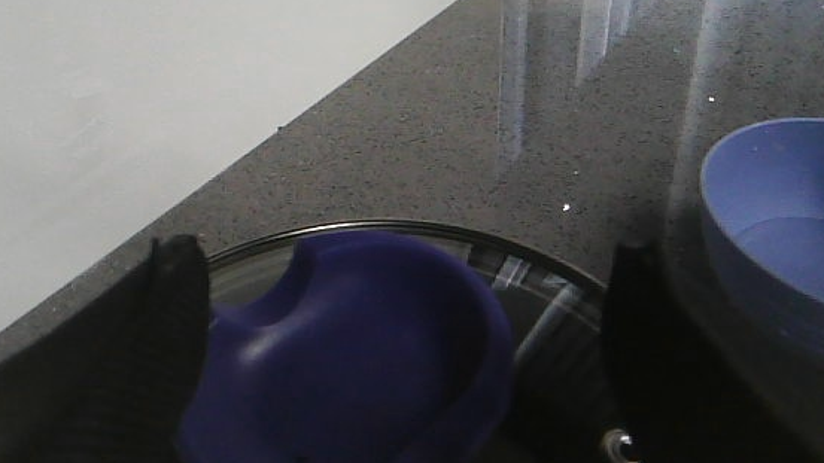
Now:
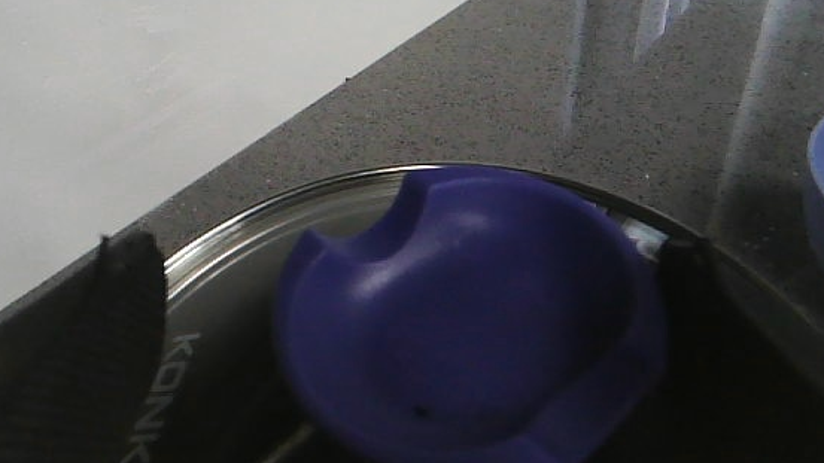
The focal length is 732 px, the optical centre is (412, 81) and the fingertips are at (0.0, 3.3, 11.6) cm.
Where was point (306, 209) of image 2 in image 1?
[225, 273]
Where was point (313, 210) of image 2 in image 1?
[232, 275]
